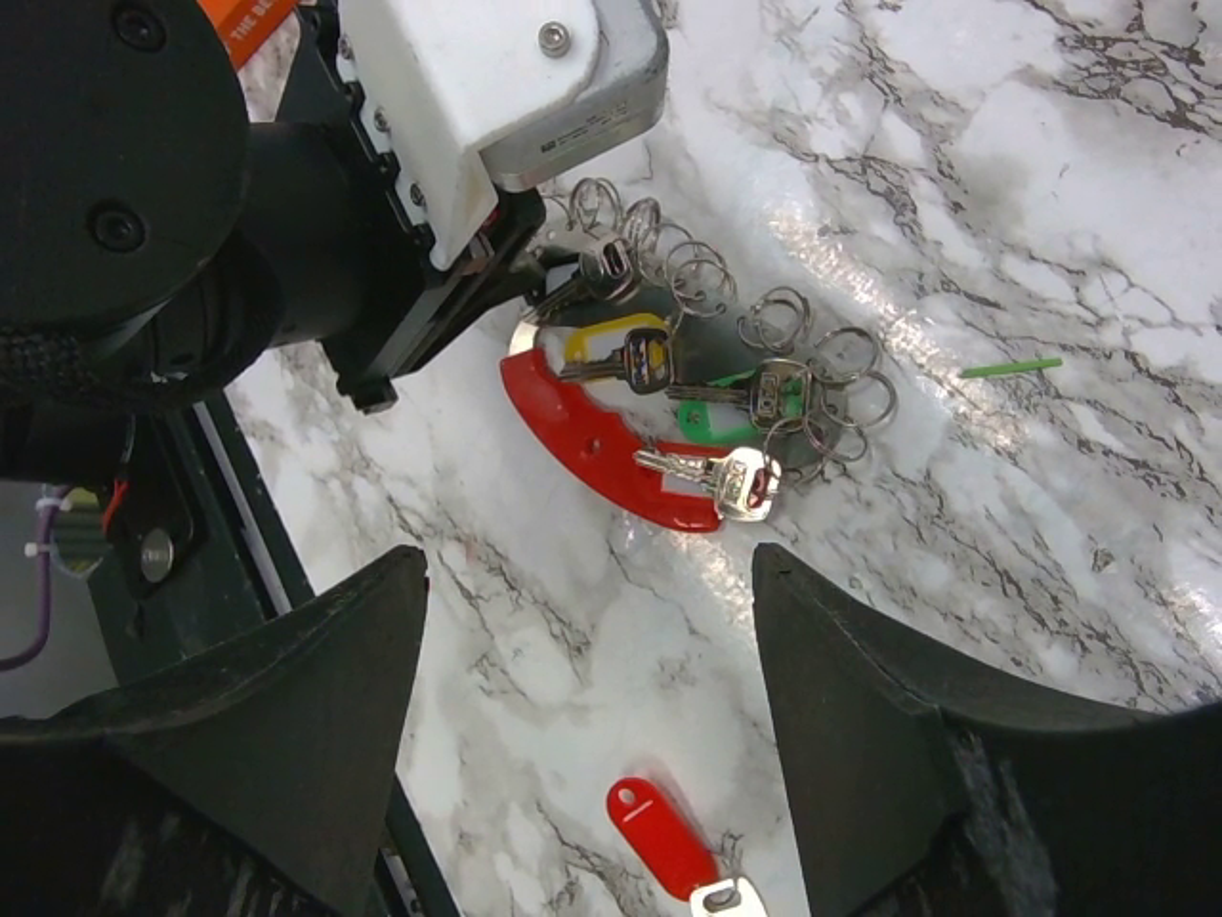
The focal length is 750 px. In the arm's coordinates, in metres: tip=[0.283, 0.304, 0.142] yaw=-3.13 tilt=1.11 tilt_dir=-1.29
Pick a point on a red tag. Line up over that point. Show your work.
Red tag: at (663, 835)
Where the gripper would land: (772, 571)
Gap right in the image ≈ -0.041 m
Gap up in the image ≈ -0.091 m
Image right, in the arm's axes = (cos(yaw), sin(yaw)) = (cos(-3.13), sin(-3.13)) = (-1.000, -0.012)
Image up, in the arm's axes = (-sin(yaw), cos(yaw)) = (0.012, -1.000)
Move = gap right * image right + gap up * image up = -0.041 * (-1.000, -0.012) + (-0.091) * (0.012, -1.000) = (0.040, 0.091) m
Target = tip + move = (0.283, 0.304) + (0.040, 0.091) = (0.323, 0.395) m
Length of the move = sqrt(0.040^2 + 0.091^2) = 0.099 m
Already lined up (within 0.02 m)? 0.099 >= 0.02, so no
